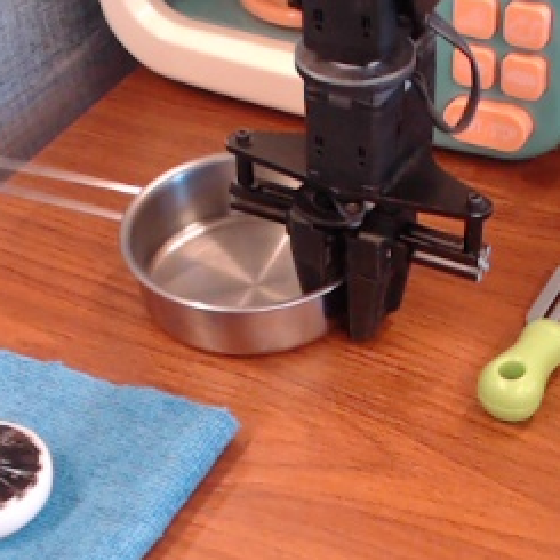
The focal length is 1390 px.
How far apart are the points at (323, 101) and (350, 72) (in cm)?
1.8
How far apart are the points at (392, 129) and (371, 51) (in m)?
0.03
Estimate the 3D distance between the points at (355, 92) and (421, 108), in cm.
4.8
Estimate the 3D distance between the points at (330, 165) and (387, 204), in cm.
2.4
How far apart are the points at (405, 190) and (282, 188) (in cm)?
5.6
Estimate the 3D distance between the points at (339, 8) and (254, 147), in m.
0.08
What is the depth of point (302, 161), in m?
0.49
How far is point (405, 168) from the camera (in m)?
0.49
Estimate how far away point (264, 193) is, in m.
0.51
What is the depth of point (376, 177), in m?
0.47
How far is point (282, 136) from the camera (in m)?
0.50
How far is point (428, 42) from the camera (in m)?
0.47
